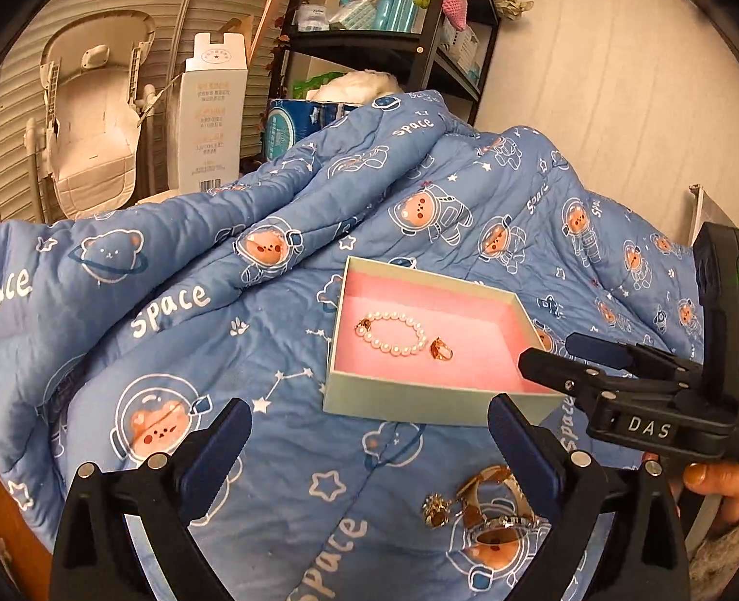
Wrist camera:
Q1. If you measured straight from the gold brooch seen at (436, 508) to the tall white carton seen at (211, 127) with a ruler, what would you get in centimeters?
A1. 57.4

Q2. What is the depth value of the pale green box seen at (420, 404) in centimeters?
A2. 19.8

Q3. Depth difference? the blue space-bear quilt seen at (186, 296) vs. the surface at (445, 499). Give it in centimeters.
A3. 4.7

Q4. I need the depth offset of the surface at (285, 229) relative to the gold brooch seen at (436, 508), please. Give it in centimeters.
A4. 13.9

Q5. How far off is the tall white carton seen at (211, 127) from whoever took this picture in centimeters?
A5. 38.5

Q6. From the pale green box seen at (420, 404), how far is the surface at (255, 141) in centimeters?
A6. 172.4

Q7. The surface at (228, 98) — depth in centimeters?
A7. 37.2

